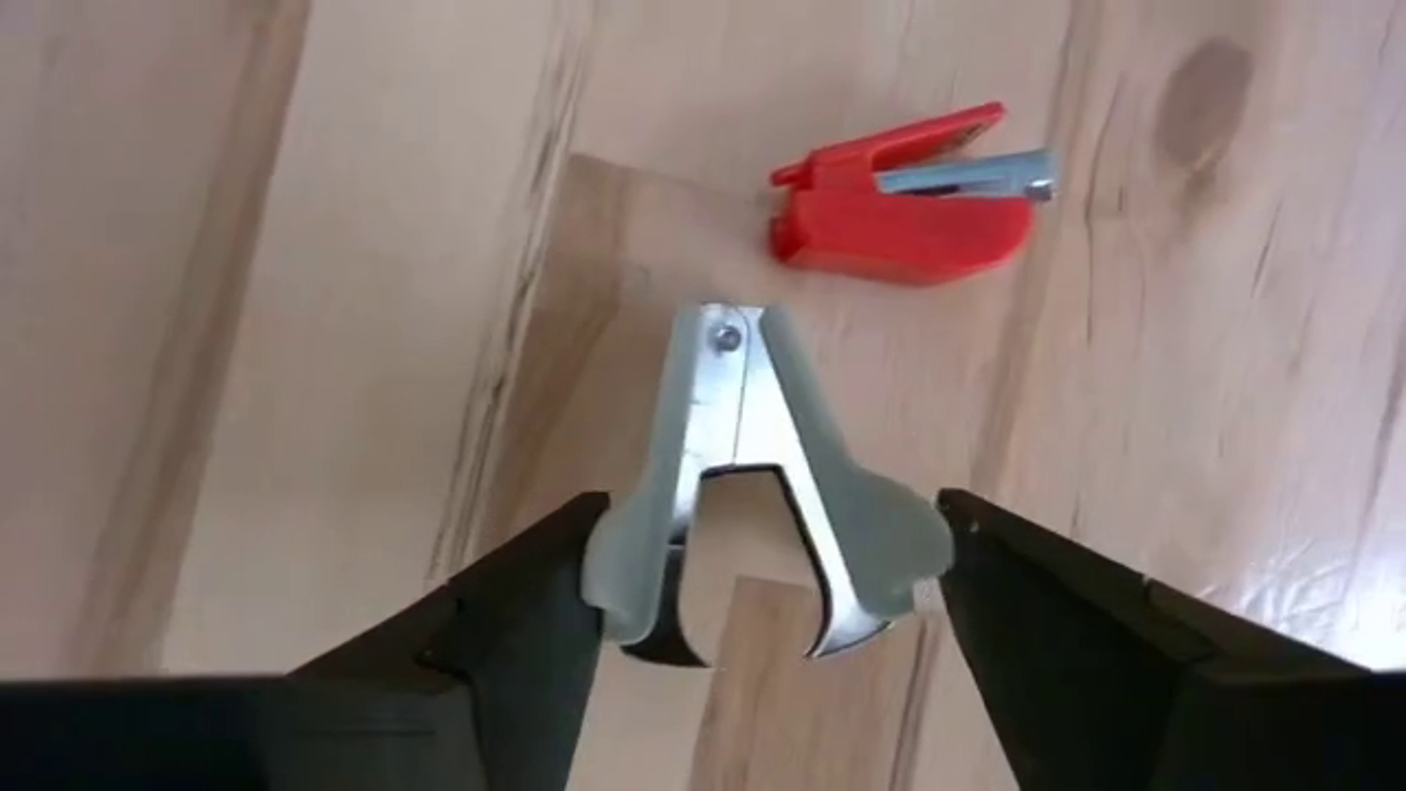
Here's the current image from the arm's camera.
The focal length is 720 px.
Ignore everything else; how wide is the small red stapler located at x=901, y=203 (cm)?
2.6 cm

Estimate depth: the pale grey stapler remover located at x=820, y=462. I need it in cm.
9.7 cm

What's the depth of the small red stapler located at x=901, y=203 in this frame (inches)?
4.3 in

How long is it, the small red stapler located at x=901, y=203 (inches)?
1.9 in

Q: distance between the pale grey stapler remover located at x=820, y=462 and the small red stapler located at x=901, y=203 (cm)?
4.3 cm

